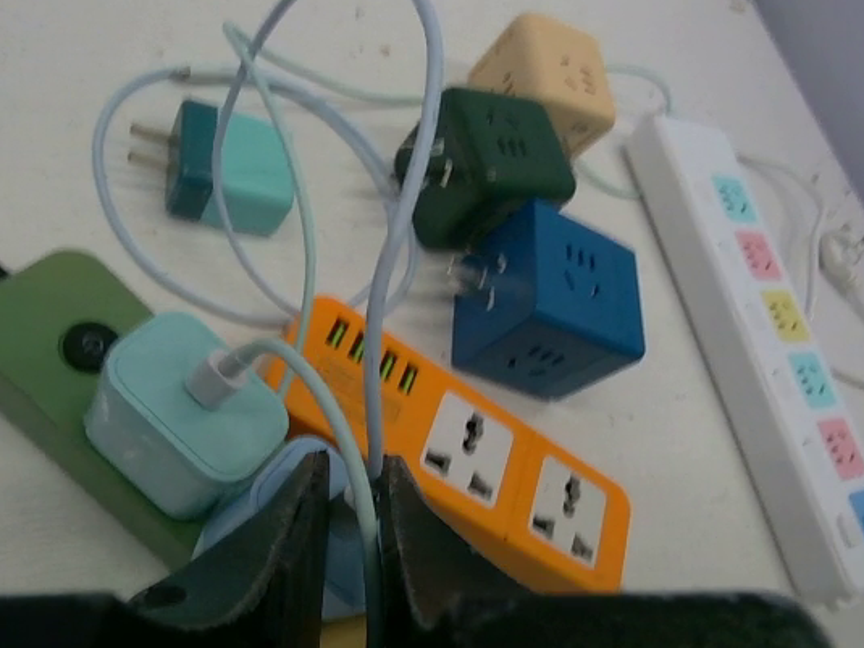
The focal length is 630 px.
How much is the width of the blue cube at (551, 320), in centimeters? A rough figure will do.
7 cm
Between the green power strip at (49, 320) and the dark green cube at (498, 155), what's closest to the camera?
The green power strip
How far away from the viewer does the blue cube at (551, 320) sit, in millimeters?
242 mm
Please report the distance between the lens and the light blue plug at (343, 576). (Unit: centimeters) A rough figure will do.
15 cm
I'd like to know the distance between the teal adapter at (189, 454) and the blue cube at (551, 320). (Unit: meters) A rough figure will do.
0.15 m
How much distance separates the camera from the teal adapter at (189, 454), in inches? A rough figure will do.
6 in
